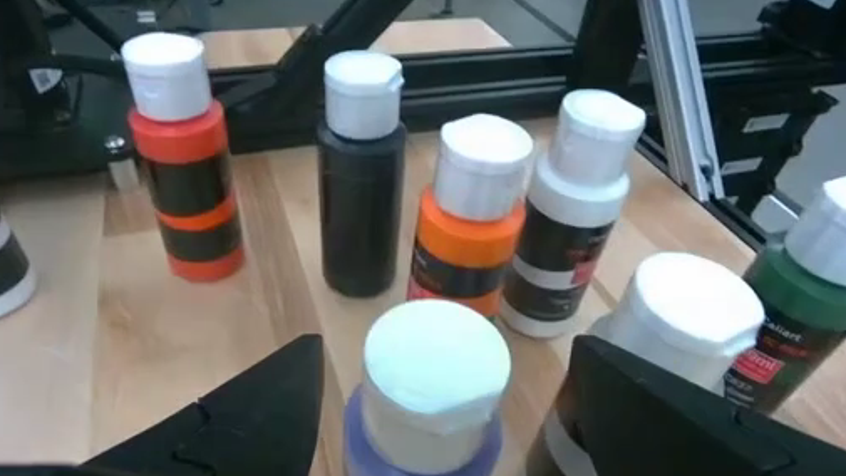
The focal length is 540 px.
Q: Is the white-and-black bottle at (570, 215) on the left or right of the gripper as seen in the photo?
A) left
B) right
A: B
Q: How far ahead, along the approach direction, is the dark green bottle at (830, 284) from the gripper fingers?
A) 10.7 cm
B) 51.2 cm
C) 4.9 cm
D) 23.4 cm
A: C
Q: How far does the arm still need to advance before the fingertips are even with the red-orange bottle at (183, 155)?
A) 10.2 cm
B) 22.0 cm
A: A
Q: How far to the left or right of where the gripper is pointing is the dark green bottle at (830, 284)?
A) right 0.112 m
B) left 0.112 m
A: A
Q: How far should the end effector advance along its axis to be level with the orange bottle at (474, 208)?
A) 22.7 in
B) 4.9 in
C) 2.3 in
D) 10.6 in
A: C
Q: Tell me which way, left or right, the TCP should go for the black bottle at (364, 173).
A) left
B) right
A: A
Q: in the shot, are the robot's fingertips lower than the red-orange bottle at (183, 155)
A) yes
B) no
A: A
